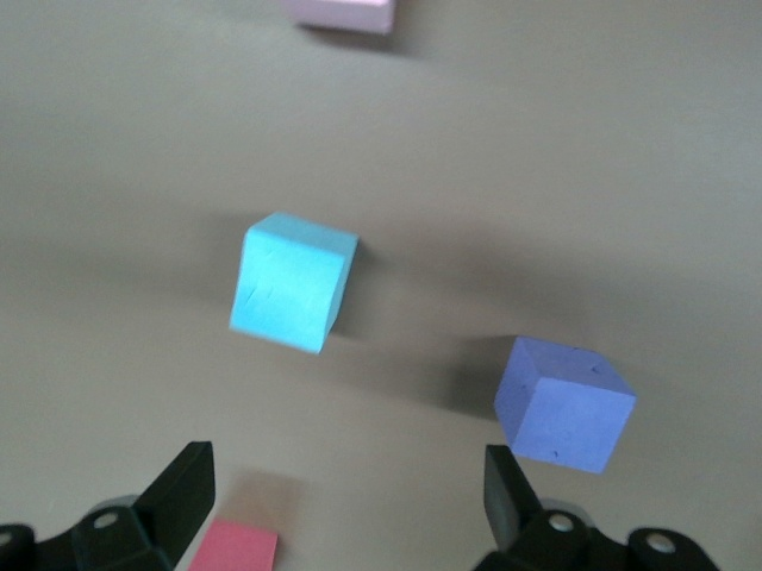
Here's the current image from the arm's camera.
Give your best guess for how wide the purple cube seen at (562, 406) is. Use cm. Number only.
8.8
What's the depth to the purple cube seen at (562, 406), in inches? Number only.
11.0
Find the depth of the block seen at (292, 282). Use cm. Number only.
27.4
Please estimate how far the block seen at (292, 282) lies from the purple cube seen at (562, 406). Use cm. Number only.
18.0
